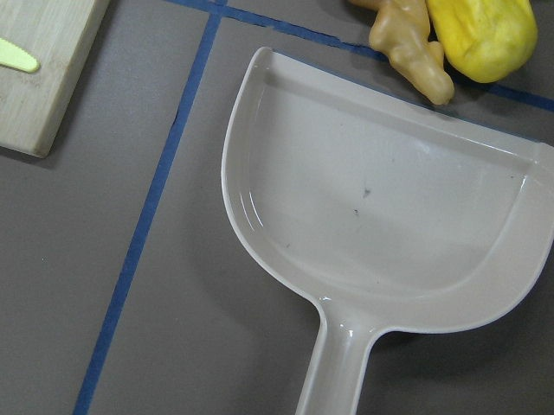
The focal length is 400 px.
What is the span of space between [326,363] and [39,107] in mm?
267

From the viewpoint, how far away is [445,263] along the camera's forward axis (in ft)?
0.97

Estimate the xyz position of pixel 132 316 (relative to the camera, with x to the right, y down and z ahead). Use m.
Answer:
(-0.104, 0.077, 0.288)

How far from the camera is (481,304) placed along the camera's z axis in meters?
0.26

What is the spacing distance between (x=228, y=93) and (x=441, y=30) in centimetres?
16.9

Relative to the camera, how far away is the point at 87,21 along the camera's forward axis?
0.996 feet

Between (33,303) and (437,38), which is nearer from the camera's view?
(33,303)

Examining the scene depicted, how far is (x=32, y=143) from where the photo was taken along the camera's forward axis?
0.29m

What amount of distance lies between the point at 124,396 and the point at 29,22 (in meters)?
0.28

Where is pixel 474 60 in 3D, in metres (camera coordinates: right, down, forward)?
(0.142, -0.108, 0.290)

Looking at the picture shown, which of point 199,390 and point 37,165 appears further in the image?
point 37,165

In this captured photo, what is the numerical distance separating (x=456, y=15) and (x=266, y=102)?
15.3cm

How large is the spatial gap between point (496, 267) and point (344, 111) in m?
0.16

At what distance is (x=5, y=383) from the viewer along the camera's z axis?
281 millimetres

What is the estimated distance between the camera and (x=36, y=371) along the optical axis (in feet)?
0.93

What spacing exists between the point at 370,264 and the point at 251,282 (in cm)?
8.8

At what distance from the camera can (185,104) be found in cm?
31.0

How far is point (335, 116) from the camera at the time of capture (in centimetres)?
30.9

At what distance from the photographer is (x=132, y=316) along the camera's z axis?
28.8cm

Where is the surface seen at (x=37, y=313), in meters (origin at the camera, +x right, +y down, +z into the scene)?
(-0.172, 0.074, 0.288)
